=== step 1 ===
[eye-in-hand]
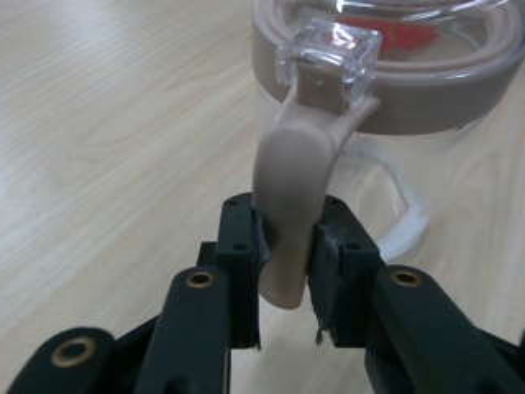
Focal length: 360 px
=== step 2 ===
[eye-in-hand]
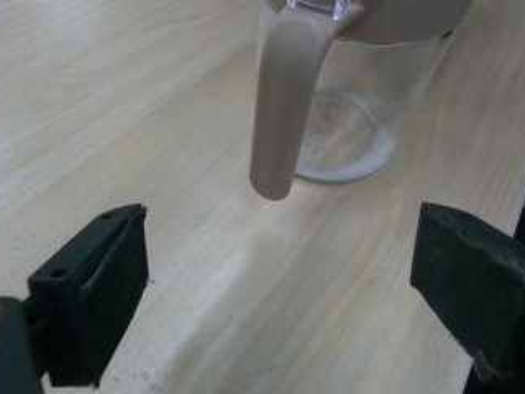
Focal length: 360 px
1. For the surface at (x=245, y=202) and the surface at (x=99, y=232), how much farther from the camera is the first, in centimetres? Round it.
approximately 9 centimeters
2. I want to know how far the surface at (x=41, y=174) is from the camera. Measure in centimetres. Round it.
approximately 17 centimeters
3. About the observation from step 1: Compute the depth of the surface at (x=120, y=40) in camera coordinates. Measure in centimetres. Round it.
approximately 30 centimeters
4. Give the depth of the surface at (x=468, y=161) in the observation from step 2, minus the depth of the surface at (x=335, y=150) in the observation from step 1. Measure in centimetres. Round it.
12 centimeters
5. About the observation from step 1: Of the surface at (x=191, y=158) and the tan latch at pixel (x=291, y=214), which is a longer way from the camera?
the surface at (x=191, y=158)
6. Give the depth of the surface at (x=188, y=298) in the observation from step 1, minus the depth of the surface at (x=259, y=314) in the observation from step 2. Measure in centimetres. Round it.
-8 centimeters
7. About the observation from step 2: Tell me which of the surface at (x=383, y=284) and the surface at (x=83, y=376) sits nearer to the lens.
the surface at (x=83, y=376)
